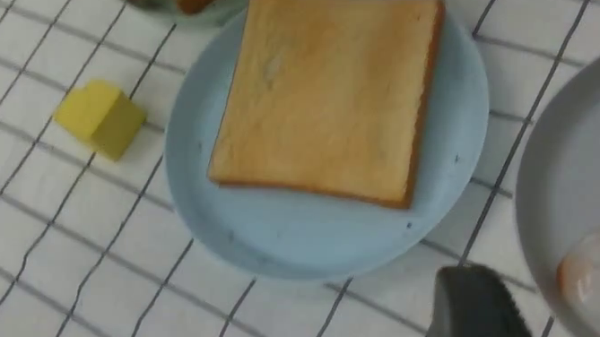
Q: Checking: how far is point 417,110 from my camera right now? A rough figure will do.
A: 43 centimetres
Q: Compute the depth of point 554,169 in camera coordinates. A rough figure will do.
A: 42 centimetres
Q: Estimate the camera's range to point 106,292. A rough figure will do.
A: 47 centimetres
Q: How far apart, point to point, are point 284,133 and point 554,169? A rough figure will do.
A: 14 centimetres
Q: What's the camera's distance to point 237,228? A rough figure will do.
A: 46 centimetres
